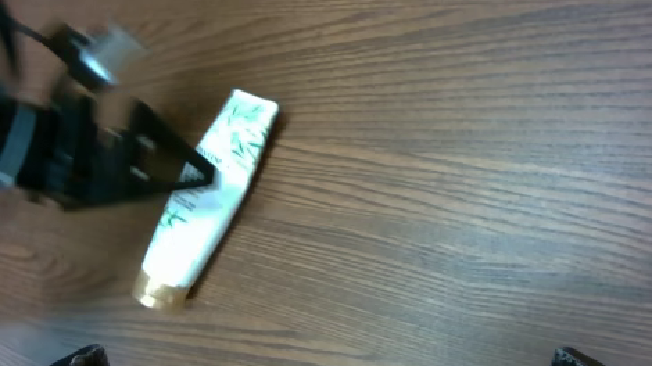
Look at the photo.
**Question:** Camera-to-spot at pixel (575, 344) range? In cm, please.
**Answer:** 29.5 cm.

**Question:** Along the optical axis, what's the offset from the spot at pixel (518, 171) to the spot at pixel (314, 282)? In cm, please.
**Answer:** 5.3 cm.

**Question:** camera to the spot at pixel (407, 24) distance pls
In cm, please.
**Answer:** 38.5 cm.

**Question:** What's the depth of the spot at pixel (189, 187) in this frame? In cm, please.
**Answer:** 32.8 cm.

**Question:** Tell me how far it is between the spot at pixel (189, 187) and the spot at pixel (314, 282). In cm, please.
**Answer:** 13.2 cm.

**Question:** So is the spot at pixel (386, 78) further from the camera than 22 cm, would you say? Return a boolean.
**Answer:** True

